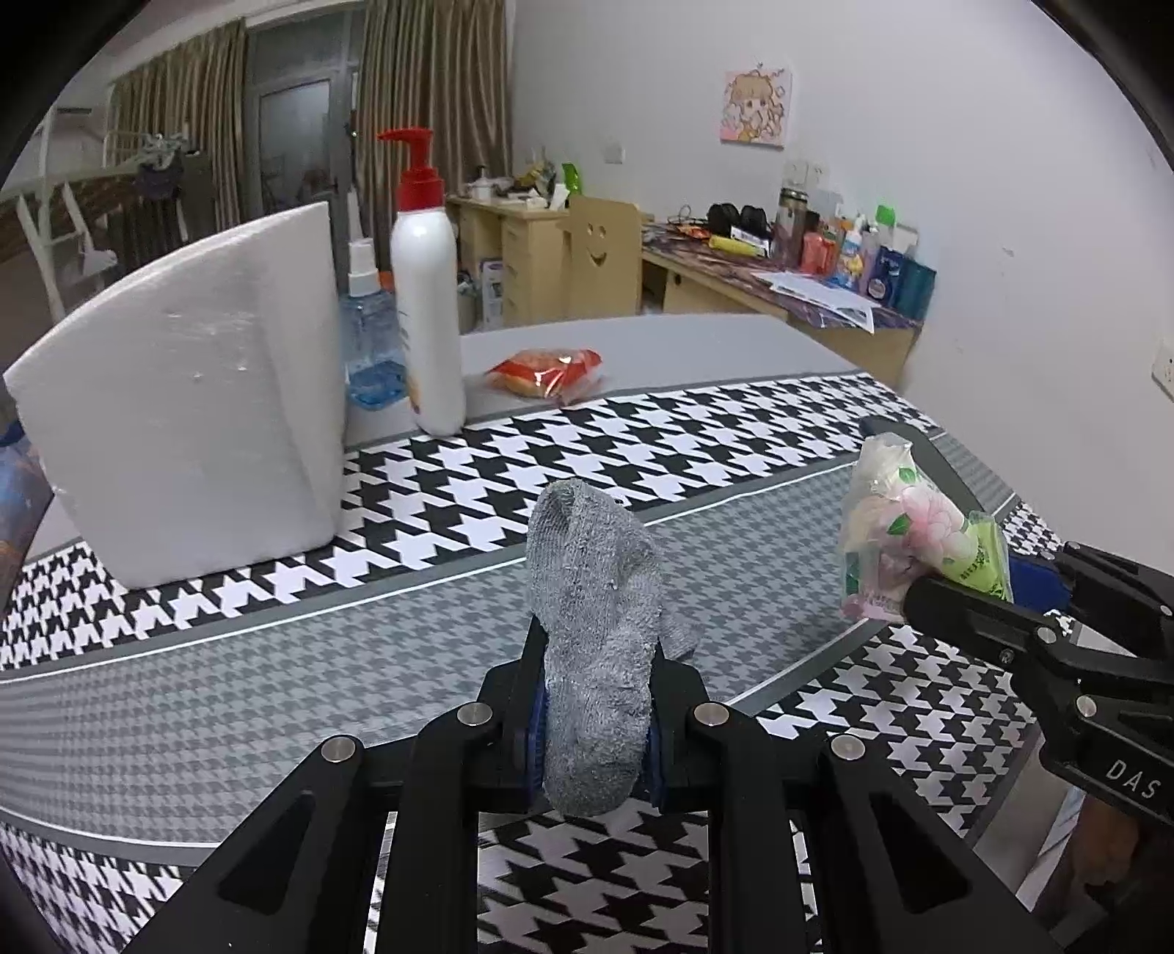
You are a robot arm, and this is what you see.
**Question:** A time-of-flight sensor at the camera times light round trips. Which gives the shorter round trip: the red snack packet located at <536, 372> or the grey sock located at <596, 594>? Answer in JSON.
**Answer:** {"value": "the grey sock"}

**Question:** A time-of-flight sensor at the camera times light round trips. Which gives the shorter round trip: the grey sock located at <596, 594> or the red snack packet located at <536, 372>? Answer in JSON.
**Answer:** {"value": "the grey sock"}

